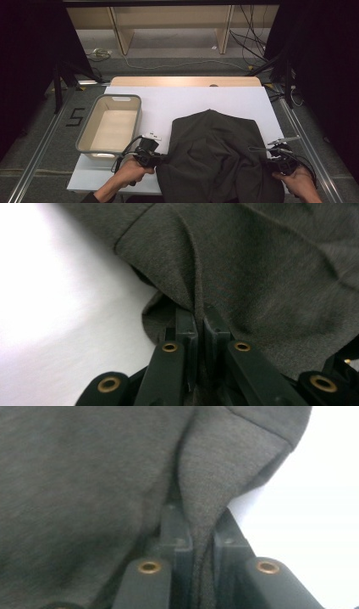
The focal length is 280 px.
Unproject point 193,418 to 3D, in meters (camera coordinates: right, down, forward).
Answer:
(0.006, -0.038, 0.115)

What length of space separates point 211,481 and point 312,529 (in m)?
0.078

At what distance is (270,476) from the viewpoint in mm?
138

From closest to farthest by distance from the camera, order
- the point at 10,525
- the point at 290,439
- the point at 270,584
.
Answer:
the point at 270,584, the point at 10,525, the point at 290,439

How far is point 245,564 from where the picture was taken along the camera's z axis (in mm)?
71

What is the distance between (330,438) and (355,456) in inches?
0.63

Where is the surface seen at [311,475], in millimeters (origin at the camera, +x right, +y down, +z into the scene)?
(70, -17, 149)

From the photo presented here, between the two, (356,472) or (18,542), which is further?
(356,472)

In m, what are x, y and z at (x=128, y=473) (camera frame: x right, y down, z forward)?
(-0.021, -0.014, 0.111)

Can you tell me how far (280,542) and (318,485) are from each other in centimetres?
3.7

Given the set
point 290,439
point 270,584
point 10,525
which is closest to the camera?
point 270,584

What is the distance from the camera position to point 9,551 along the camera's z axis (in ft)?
0.322

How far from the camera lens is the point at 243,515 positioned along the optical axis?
145 mm

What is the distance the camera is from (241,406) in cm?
11.5

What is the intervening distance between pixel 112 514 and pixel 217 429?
0.054 m

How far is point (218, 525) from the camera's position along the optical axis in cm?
9.0

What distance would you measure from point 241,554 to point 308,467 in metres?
0.095

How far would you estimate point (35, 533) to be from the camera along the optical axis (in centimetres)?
10.0

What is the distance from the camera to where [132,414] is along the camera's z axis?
0.362ft

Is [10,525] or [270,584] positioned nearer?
[270,584]

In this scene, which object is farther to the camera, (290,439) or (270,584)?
(290,439)

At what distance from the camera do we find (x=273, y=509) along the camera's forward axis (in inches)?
5.82

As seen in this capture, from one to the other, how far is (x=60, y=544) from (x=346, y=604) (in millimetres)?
132
